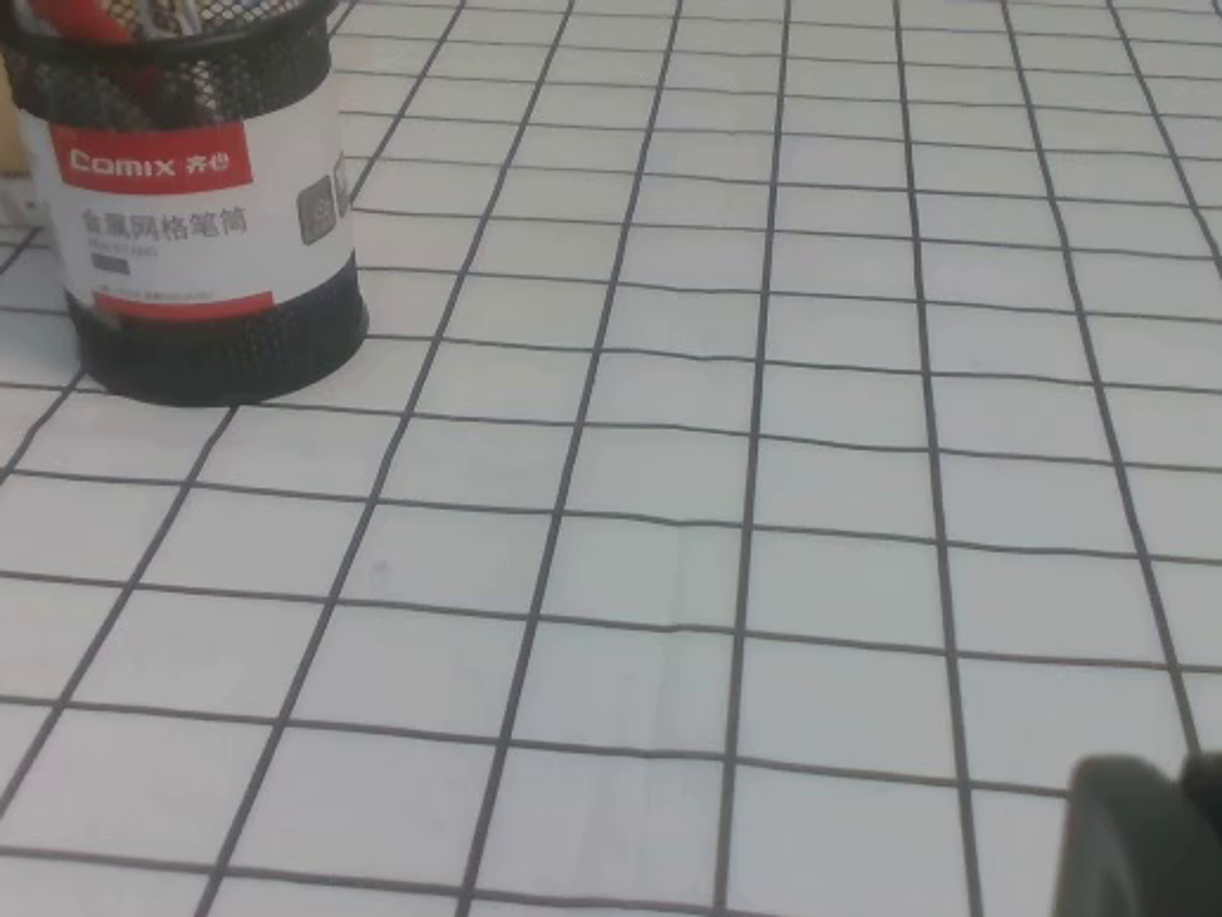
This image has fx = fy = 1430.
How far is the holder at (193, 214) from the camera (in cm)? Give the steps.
True size: about 7.6 cm
Edge pixels: (42, 207), (344, 180)
Size in the image = sqrt((344 - 42)^2 + (207 - 180)^2) = 303 px
Distance from the camera = focal length * true size / size in the image = 1430 * 7.6 / 303 = 35.9 cm
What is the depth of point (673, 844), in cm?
27.9
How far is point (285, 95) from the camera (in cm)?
35.5
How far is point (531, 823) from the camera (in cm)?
28.3
